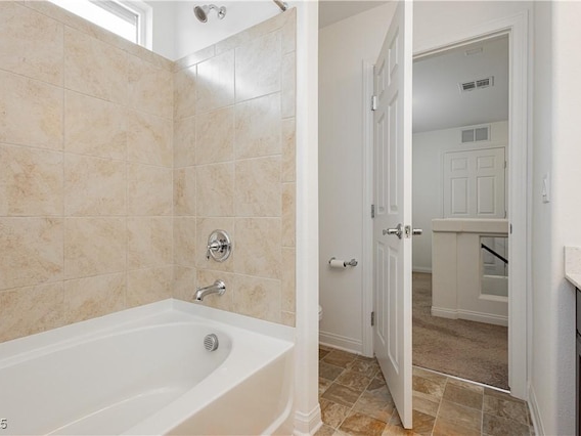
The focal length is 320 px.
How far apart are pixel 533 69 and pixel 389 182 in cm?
93

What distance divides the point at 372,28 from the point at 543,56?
3.72 feet

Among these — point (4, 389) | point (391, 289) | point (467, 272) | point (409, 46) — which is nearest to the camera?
point (4, 389)

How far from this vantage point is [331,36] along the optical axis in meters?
2.42

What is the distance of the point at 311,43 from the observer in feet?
4.90

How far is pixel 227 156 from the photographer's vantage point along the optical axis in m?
1.69

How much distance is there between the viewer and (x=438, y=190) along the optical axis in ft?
18.5

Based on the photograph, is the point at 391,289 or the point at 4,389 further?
the point at 391,289

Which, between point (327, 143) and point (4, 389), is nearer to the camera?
point (4, 389)

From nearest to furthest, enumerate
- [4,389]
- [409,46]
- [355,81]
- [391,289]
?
[4,389], [409,46], [391,289], [355,81]

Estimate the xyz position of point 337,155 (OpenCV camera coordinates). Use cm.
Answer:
(34, -47, 237)

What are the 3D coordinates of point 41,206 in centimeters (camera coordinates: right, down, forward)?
(-109, -5, 133)

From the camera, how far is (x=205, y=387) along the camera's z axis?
1.05 meters

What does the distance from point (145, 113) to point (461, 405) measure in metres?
2.34

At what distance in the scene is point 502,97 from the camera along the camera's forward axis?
4102mm

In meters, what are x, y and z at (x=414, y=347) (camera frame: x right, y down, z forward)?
(0.93, 0.98, 2.42)

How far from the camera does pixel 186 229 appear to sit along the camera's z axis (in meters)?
1.87

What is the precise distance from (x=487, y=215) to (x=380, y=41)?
4.03m

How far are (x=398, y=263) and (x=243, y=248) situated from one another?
779 millimetres

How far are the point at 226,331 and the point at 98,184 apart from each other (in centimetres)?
97

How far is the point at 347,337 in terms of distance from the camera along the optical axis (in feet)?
7.66

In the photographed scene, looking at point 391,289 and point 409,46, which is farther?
point 391,289

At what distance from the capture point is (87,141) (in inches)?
58.4
